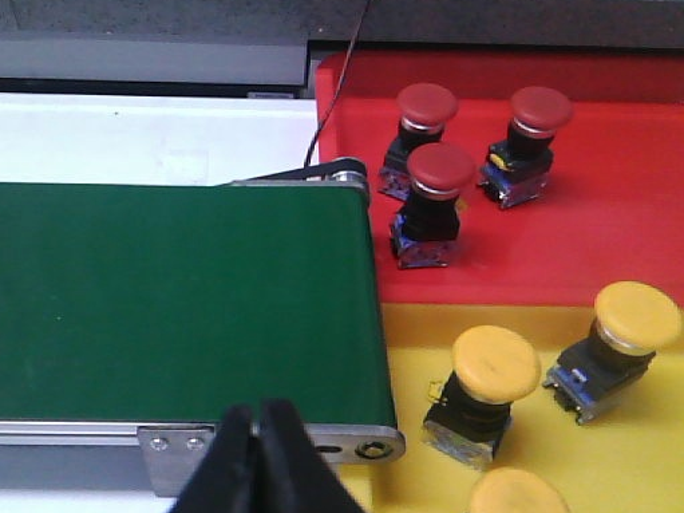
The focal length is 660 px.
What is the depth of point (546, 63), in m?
0.52
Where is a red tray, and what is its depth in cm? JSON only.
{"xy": [607, 223], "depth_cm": 45.2}
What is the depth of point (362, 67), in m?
0.52
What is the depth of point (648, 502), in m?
0.33
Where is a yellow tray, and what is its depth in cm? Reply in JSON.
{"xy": [619, 465], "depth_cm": 34.0}
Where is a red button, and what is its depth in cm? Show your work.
Location: (427, 103)
Opposite edges: (399, 105), (457, 105)
Size in pixels = 457 − 399 = 58 px
Actual size ≈ 3.5 cm
Depth = focal length × actual size ÷ size in pixels = 660 × 3.5 ÷ 58 = 39.8 cm
